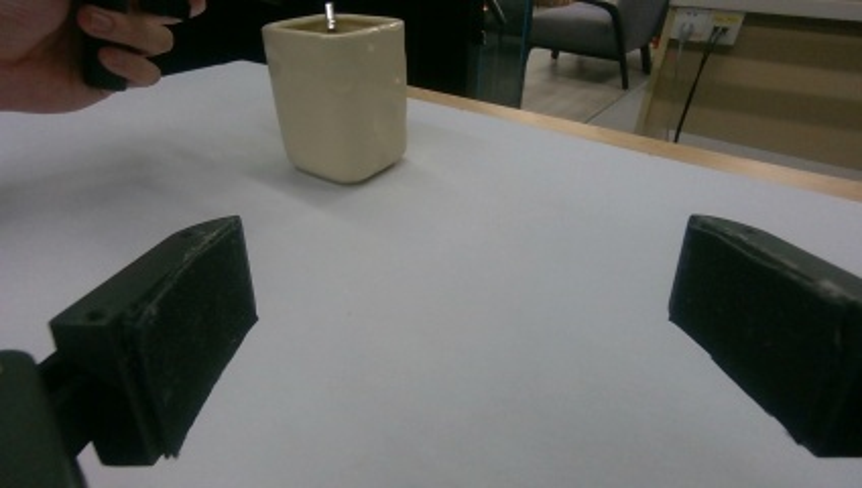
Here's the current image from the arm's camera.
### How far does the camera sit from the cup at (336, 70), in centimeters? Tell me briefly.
In this image, the depth of the cup at (336, 70) is roughly 28.7 cm.

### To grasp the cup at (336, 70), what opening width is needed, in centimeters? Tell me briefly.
The cup at (336, 70) measures 9.6 cm across.

